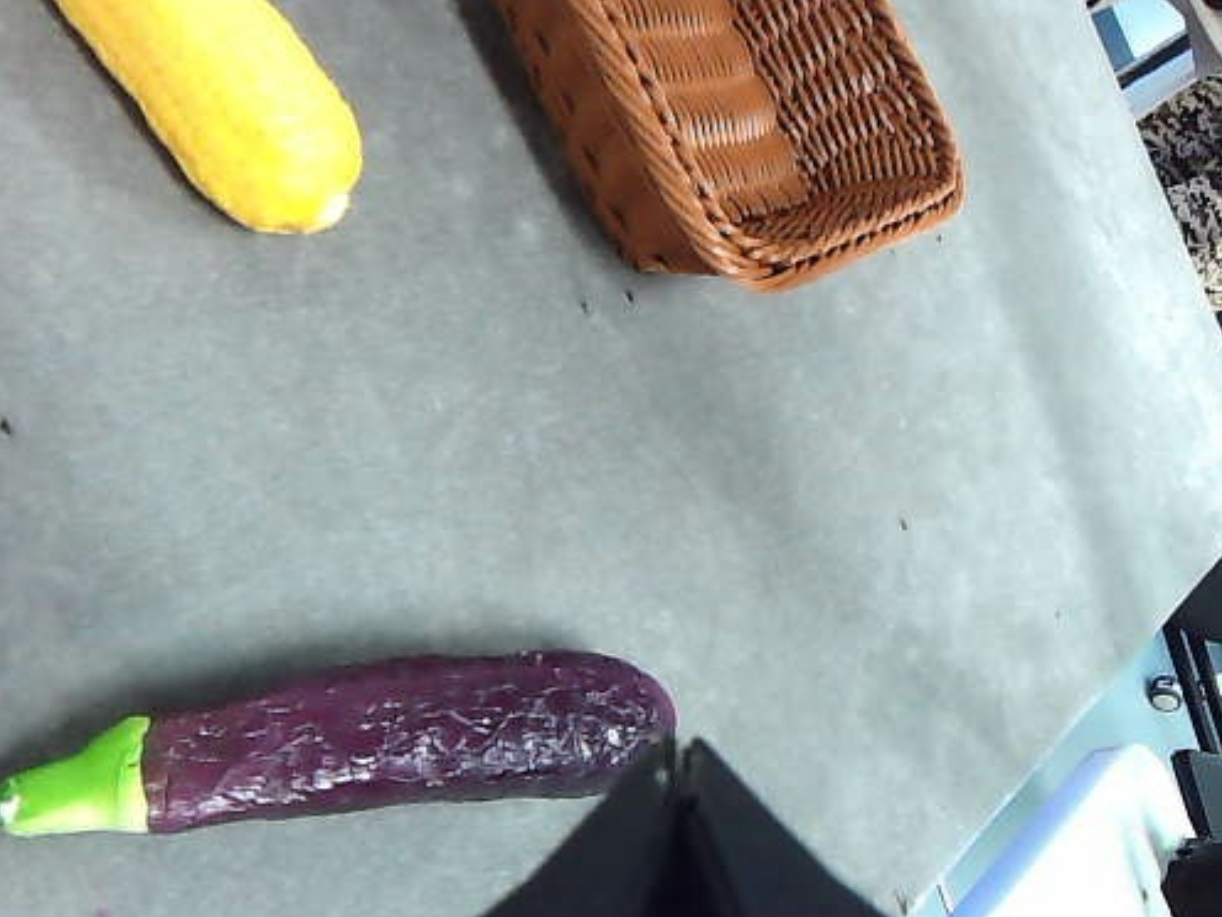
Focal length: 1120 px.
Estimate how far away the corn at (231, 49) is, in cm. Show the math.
Real span ≈ 4.3 cm
Edge pixels: (144, 116), (279, 13)
Span in the image = √((279 − 144)² + (116 − 13)²) = 170 px
Depth = focal length × real span ÷ span in the image = 1120 × 4.3 ÷ 170 = 28.3 cm
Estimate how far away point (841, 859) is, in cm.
40.4
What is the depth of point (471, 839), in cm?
30.5
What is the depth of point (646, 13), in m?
0.463
